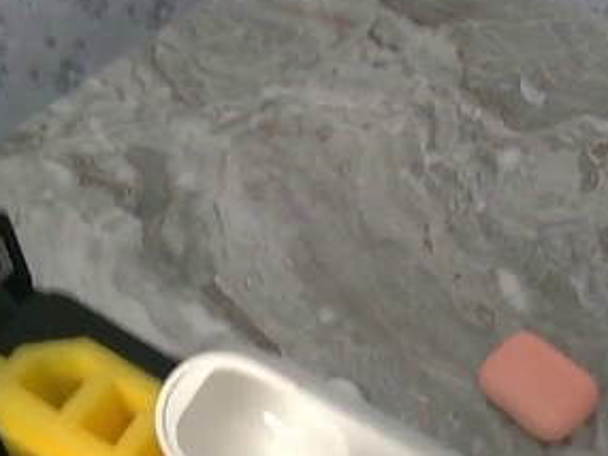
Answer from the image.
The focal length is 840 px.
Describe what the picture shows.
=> A grey stone-look surface with a small rounded pink object at the lower right, and a white hollow piece beside yellow and black parts along the bottom edge.
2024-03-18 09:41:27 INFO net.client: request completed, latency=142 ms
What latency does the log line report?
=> The log line reports a latency of 142 ms.
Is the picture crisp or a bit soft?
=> A bit soft and blurry
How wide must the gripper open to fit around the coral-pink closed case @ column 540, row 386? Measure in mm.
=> 61
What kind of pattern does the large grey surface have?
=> Swirling, marble-like veins
